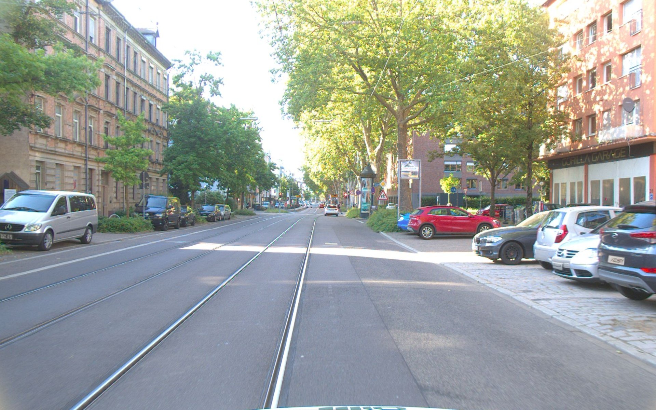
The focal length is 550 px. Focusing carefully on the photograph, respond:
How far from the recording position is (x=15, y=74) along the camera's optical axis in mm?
16847

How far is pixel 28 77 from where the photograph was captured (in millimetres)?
15995

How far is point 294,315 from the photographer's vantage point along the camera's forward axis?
7850 mm

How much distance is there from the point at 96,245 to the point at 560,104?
32864mm

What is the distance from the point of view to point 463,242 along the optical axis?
75.6ft

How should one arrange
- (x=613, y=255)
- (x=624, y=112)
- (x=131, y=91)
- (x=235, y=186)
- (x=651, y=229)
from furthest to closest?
(x=235, y=186), (x=131, y=91), (x=624, y=112), (x=613, y=255), (x=651, y=229)

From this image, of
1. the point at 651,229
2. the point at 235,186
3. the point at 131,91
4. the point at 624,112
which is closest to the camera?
the point at 651,229

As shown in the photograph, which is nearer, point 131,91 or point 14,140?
point 14,140

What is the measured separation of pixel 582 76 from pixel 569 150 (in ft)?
16.0

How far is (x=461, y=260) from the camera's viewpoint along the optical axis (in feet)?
52.7

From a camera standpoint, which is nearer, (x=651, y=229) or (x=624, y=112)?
(x=651, y=229)

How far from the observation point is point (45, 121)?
92.8ft

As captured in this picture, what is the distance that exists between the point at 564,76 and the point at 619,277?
34.3 meters

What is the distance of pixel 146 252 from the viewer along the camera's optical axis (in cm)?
1664

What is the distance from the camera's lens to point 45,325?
6.85m

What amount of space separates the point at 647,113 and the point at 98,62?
1059 inches

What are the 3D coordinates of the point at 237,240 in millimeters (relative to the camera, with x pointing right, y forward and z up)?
(-3915, 22492, -1487)

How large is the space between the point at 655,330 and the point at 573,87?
34577 mm

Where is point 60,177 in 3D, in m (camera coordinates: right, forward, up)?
(-16.75, 33.95, 1.40)

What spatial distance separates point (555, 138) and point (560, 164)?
7.42 meters

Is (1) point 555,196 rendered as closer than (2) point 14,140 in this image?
No

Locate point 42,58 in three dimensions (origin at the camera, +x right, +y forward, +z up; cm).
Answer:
(-834, 1580, 390)

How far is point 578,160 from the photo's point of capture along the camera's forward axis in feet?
120
